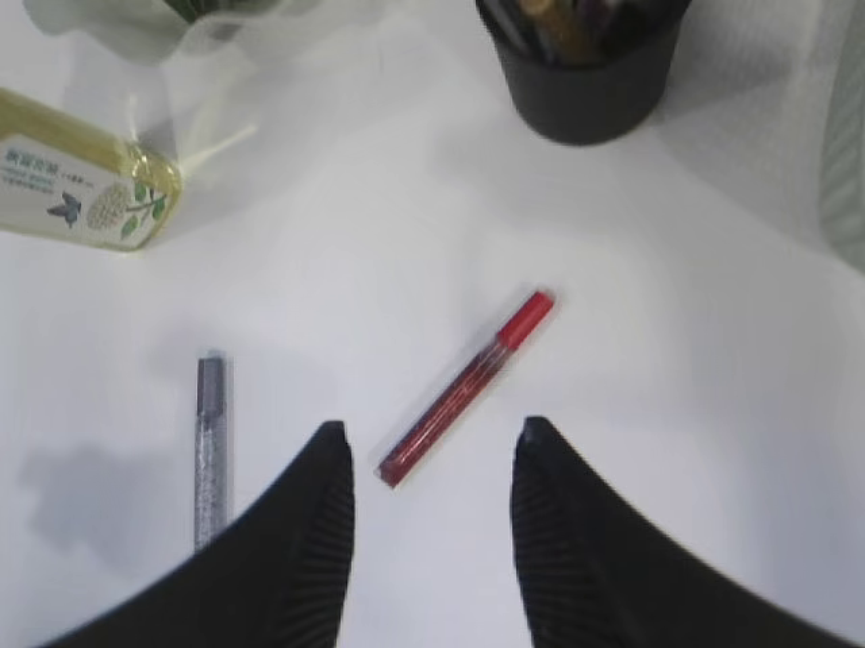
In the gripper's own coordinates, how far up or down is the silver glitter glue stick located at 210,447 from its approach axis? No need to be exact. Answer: Down: 153 millimeters.
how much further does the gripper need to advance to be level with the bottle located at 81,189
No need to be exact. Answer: 224 millimeters.
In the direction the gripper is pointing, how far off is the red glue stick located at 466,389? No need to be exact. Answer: 186 millimeters.
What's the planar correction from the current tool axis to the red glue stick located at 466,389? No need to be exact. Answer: Right: 22 millimeters / down: 108 millimeters.
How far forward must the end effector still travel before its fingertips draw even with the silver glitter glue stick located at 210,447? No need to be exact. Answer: 203 millimeters.
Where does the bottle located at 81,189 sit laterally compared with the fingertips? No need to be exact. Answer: Left: 165 millimeters.
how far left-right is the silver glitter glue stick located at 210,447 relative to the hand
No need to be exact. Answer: Left: 117 millimeters.
